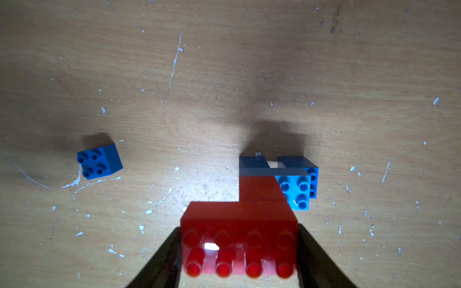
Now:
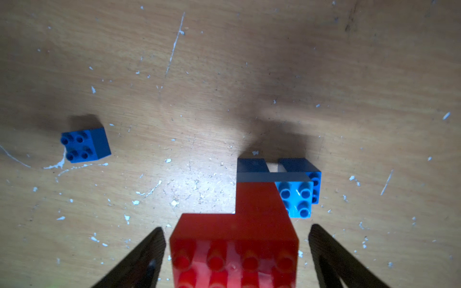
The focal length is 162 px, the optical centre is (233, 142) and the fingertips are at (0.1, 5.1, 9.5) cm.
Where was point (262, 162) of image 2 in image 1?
[262, 159]
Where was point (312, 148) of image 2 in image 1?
[311, 144]
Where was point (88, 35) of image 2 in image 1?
[96, 61]
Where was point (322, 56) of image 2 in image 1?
[312, 57]
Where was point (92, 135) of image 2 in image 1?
[105, 151]
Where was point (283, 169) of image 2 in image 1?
[282, 165]
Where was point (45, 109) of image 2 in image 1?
[60, 132]
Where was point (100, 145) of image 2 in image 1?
[112, 161]
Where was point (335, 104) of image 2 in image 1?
[329, 100]
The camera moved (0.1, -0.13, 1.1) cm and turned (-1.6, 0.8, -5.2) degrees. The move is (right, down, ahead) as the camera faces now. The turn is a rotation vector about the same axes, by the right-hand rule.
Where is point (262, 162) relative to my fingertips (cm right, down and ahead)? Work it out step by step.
Match in image 1: (262, 159)
Lens distortion: small
Corrected for the turn = (262, 159) rotated by (1.6, -0.8, 5.2) degrees = (258, 157)
Disparity in y = 157 − 162 = -5 px, too small to triangulate
Depth ≈ 17.2 cm
Right of the camera ≈ 3.1 cm
Down from the camera ≈ 1.9 cm
Offset = (right, down, depth) − fingertips = (3.1, 1.9, 17.2) − (0.1, 5.1, 9.5) = (3.0, -3.2, 7.7) cm
If I closed now, would that point be between the fingertips? no
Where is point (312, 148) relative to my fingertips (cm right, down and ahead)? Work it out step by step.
Match in image 1: (311, 144)
Lens distortion: small
Corrected for the turn = (311, 144) rotated by (1.6, -0.8, 5.2) degrees = (308, 146)
Disparity in x = 308 − 312 = -4 px, too small to triangulate
Depth ≈ 18.2 cm
Right of the camera = (x − centre x) × depth ÷ focal length = (312 − 233) × 18.2 ÷ 162 = 8.9 cm
Down from the camera = (y − centre y) × depth ÷ focal length = (148 − 142) × 18.2 ÷ 162 = 0.7 cm
Offset = (right, down, depth) − fingertips = (8.9, 0.7, 18.2) − (0.1, 5.1, 9.5) = (8.8, -4.4, 8.7) cm
If I closed now, would that point be between the fingertips? no
